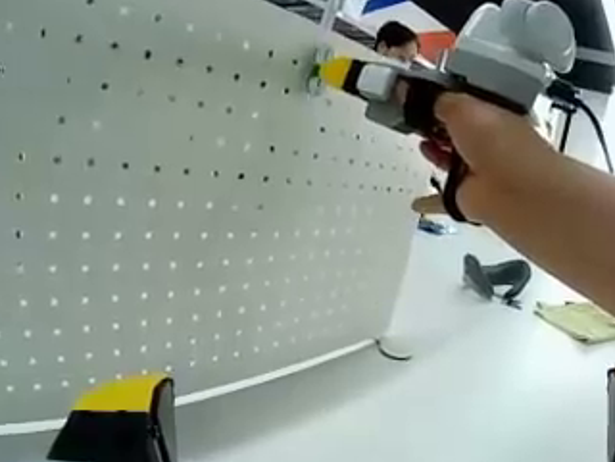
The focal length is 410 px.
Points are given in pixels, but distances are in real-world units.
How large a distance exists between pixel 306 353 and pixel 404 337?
20.0cm

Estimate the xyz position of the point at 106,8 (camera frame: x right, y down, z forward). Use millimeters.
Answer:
(-139, -136, 213)

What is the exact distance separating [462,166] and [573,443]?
1.293ft

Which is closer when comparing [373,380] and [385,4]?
[373,380]

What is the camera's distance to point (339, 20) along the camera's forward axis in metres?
2.704

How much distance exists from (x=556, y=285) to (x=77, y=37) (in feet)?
3.996

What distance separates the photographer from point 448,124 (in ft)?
0.775

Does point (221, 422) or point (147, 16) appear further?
point (221, 422)

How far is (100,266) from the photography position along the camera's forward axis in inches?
11.00

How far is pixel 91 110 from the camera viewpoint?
23.6 cm

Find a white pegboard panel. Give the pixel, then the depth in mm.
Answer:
(87,179), 252 mm

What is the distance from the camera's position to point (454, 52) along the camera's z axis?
0.755 feet

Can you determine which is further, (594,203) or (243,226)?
(243,226)

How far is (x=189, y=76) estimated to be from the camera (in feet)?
0.895

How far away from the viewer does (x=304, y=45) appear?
0.326 meters

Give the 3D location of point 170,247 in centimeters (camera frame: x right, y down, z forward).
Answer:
(-11.1, 1.5, 31.5)

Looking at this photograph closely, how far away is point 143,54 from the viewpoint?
0.244 meters

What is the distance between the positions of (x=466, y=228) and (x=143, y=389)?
5.455 feet
